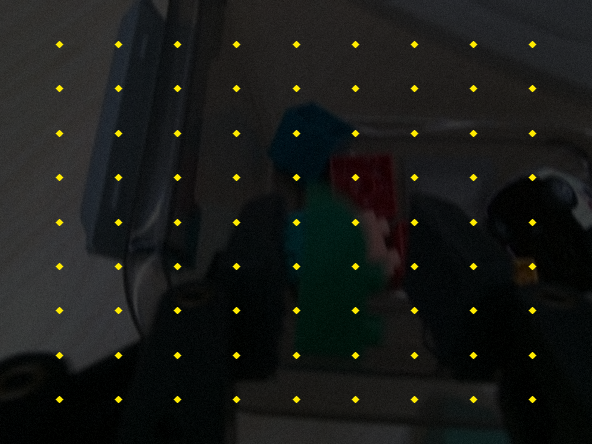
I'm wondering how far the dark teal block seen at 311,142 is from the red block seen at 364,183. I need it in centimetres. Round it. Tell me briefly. roughly 3 cm
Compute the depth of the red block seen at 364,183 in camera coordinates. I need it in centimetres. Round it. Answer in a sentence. That's 21 cm.
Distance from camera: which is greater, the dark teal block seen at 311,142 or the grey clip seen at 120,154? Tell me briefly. Farther: the dark teal block
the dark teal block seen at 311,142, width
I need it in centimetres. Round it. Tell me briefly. Around 3 cm across.
